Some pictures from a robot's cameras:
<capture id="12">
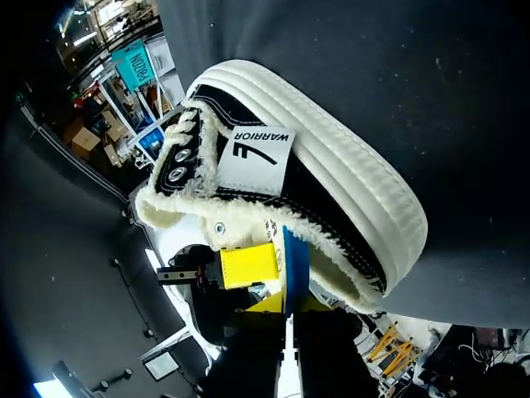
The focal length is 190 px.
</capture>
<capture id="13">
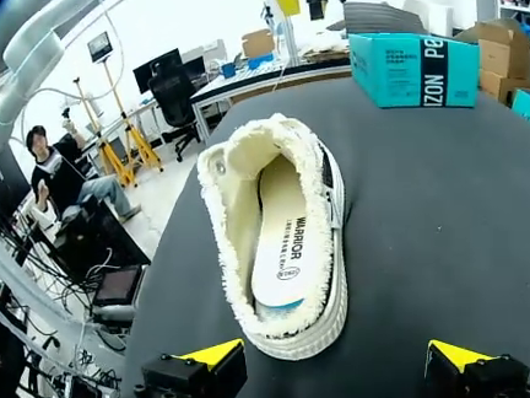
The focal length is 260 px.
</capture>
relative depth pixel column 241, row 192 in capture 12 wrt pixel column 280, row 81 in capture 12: -2.5 centimeters
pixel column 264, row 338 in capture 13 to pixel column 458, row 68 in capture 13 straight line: 55.3 centimeters
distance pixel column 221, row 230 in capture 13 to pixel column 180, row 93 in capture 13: 283.0 centimeters
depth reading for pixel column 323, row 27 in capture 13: 270.2 centimeters
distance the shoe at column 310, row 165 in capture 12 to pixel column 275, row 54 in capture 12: 8.4 centimeters
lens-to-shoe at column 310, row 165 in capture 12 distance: 8.5 centimeters
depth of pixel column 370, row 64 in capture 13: 44.3 centimeters
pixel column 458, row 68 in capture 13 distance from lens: 35.8 centimeters
